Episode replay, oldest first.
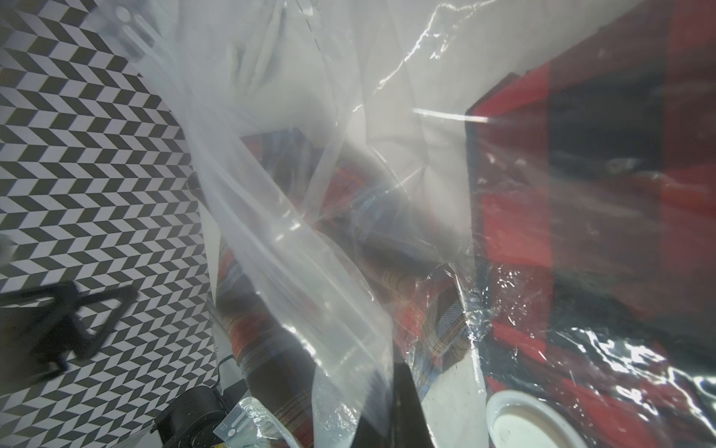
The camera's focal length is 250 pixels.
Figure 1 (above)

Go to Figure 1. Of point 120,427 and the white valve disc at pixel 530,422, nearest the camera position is the white valve disc at pixel 530,422.
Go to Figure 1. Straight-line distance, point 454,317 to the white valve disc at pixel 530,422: 6 cm.
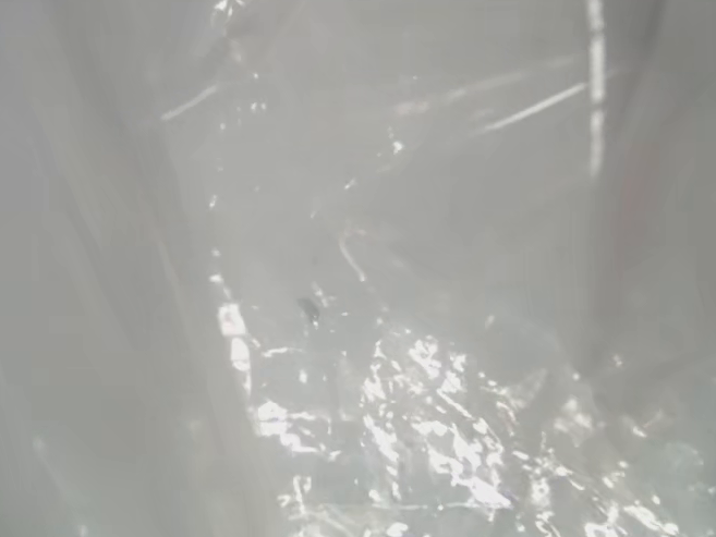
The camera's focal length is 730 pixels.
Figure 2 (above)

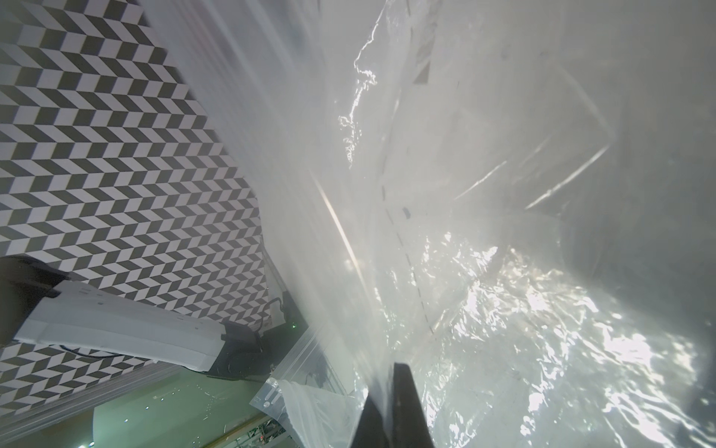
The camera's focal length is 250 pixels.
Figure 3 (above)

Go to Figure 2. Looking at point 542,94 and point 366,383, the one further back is point 366,383.
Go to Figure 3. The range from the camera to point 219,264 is 65 cm.
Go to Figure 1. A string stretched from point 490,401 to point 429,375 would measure 4 cm.
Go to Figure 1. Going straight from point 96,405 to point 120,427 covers 10 cm.
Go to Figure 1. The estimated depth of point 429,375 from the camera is 19 cm.
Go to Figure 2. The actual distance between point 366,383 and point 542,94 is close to 8 cm.
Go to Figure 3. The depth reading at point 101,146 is 42 cm.
